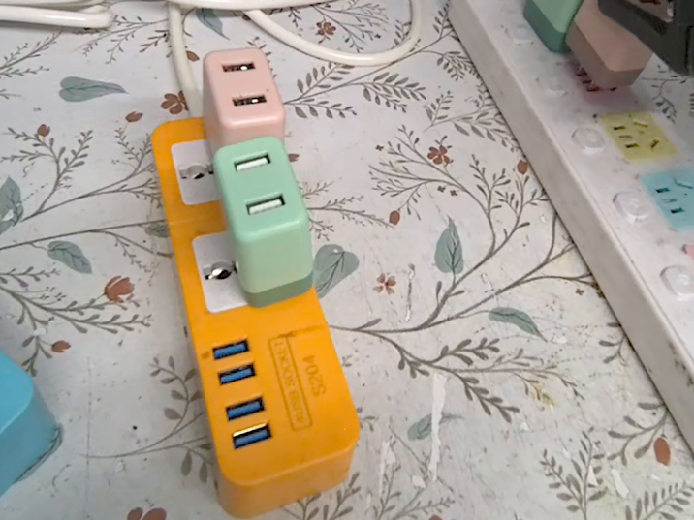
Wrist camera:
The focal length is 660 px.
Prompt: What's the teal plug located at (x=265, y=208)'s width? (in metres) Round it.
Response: Looks like 0.03m.

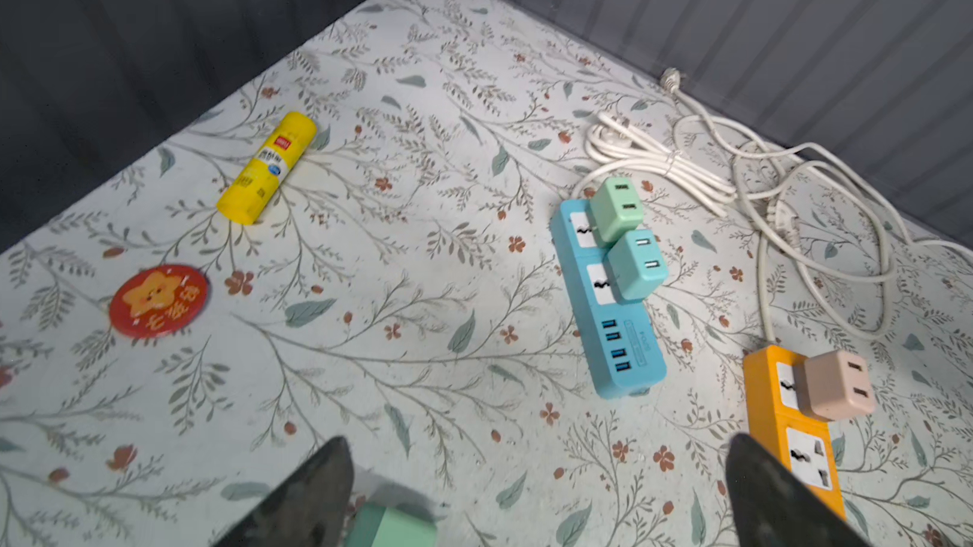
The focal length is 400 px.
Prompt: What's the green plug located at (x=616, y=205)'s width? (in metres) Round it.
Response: Looks like 0.04m.

